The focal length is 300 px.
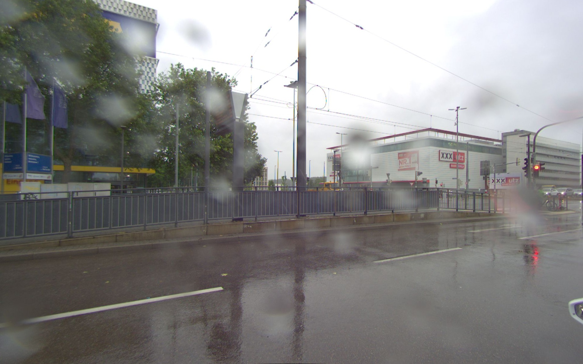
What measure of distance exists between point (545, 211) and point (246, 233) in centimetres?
1873

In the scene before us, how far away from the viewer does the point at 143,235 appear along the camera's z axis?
695cm

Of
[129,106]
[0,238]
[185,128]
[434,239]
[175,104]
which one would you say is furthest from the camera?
[185,128]

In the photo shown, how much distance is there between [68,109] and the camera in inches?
1359

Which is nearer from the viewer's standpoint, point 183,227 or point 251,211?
point 183,227

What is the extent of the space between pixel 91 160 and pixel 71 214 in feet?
163

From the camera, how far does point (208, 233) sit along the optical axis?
25.0 ft

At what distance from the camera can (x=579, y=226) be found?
11.5 m

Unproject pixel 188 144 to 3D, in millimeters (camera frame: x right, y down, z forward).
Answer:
(-12603, -4614, 35866)

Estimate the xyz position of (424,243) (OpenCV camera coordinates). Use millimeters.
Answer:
(5363, 2357, 12281)

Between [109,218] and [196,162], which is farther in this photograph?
[196,162]

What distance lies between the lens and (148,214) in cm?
711

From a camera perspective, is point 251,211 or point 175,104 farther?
point 251,211

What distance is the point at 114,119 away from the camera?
3317 centimetres

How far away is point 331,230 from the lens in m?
9.14

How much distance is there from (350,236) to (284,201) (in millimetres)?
2669

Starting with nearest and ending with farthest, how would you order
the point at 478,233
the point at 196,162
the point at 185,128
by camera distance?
1. the point at 478,233
2. the point at 185,128
3. the point at 196,162

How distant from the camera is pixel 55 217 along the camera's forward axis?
616 cm

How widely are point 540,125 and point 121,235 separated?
24743 millimetres

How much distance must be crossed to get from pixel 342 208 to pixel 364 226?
924 mm

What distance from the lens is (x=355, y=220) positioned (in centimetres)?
1029

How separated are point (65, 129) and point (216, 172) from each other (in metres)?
17.0

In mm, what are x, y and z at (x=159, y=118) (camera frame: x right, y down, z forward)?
(-15951, -7555, 35524)
